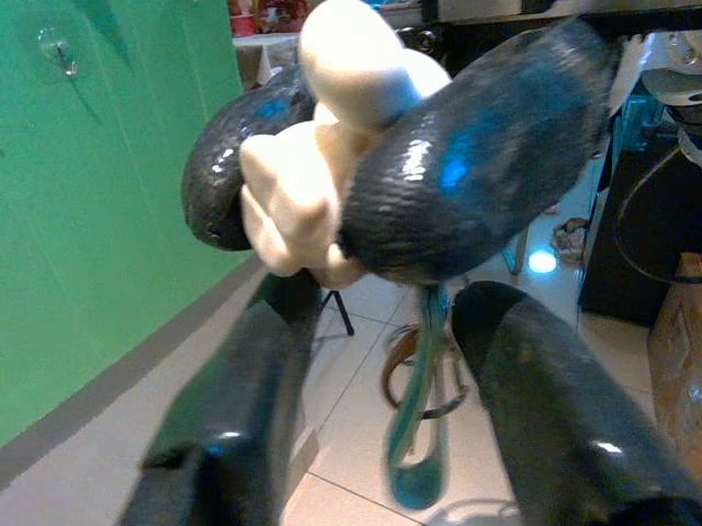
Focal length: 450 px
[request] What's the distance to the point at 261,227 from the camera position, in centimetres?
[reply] 8.0 cm.
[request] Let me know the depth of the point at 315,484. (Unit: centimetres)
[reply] Approximately 98.3 cm.
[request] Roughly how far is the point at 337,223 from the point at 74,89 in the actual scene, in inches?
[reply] approx 17.7 in
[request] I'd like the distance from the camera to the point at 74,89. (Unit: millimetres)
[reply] About 408 mm from the camera.
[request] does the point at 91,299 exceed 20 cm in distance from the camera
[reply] yes
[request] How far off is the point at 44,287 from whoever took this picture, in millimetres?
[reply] About 414 mm from the camera.
